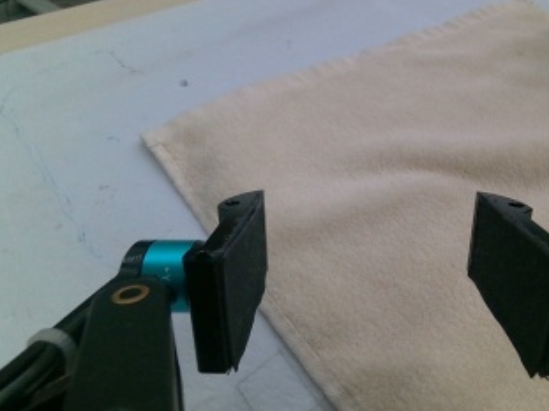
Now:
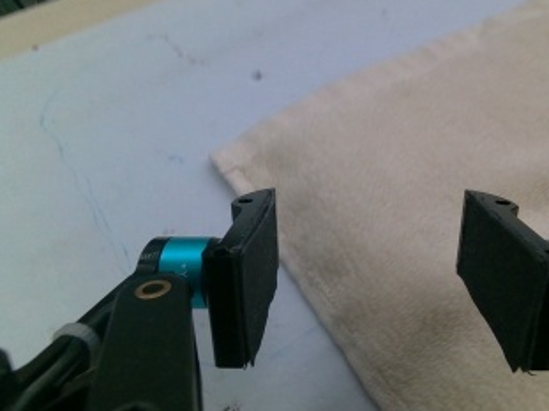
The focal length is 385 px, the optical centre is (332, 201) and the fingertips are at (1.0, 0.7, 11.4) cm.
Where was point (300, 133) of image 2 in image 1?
[209, 119]
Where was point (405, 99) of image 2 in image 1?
[292, 101]
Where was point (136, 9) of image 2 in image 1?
[88, 30]
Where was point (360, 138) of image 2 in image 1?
[255, 124]
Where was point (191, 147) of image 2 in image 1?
[126, 130]
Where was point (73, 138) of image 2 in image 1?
[28, 122]
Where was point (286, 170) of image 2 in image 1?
[197, 144]
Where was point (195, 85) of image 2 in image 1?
[133, 87]
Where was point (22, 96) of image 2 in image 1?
out of view
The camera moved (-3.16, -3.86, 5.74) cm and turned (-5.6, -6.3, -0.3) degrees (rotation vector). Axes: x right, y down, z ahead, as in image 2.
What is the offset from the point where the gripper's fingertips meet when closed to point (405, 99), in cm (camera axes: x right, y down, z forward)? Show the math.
In image 1: (292, 101)
Lens distortion: small
Corrected for the turn = (292, 101) rotated by (5.6, 6.3, 0.3) degrees = (335, 60)
Parallax in x = 335 - 405 = -70 px
Pixels from centre = 335 - 332 = 3 px
Depth = (focal length × move right - pixels from centre × move ahead) / parallax = (385 × (-3.16) - 3 × 5.74) / (-70) = (-1216.6 - 17.22) / (-70) = -1233.82 / (-70) = 17.6 cm
Right of the camera = (x - centre x) × depth / focal length = (405 - 332) × 17.6 / 385 = 3.3 cm
Down from the camera = (y - centre y) × depth / focal length = (99 - 201) × 17.6 / 385 = -4.7 cm
Offset = (right, down, depth) - fingertips = (3.3, -4.7, 17.6) - (1.0, 0.7, 11.4) = (2.3, -5.4, 6.2) cm
Between the fingers? no
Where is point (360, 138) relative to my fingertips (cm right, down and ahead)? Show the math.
In image 1: (255, 124)
Lens distortion: small
Corrected for the turn = (255, 124) rotated by (5.6, 6.3, 0.3) degrees = (297, 85)
Parallax in x = 297 - 360 = -63 px
Pixels from centre = 297 - 332 = -35 px
Depth = (focal length × move right - pixels from centre × move ahead) / parallax = (385 × (-3.16) - (-35) × 5.74) / (-63) = (-1216.6 - (-200.9)) / (-63) = -1015.7 / (-63) = 16.1 cm
Right of the camera = (x - centre x) × depth / focal length = (360 - 332) × 16.1 / 385 = 1.2 cm
Down from the camera = (y - centre y) × depth / focal length = (138 - 201) × 16.1 / 385 = -2.6 cm
Offset = (right, down, depth) - fingertips = (1.2, -2.6, 16.1) - (1.0, 0.7, 11.4) = (0.2, -3.3, 4.7) cm
Between the fingers? no
